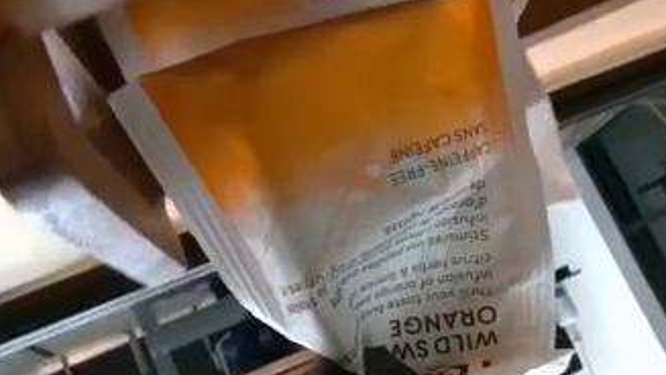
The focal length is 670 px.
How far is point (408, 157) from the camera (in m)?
0.10
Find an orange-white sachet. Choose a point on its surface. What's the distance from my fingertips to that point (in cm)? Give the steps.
Where the fingertips would meet: pixel (365, 374), depth: about 10.9 cm
Orange-white sachet: pixel (333, 137), depth: about 10.0 cm
Forward = object depth - fingertip depth = 10.0 - 10.9 = -0.9 cm
Right of the fingertips: about -0.6 cm
Down from the fingertips: about -3.7 cm
Total distance = sqrt(forward^2 + right^2 + down^2) = sqrt((-0.9)^2 + (-0.6)^2 + (-3.7)^2) = 3.9 cm
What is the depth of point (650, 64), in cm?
39.9
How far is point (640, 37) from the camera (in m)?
0.36
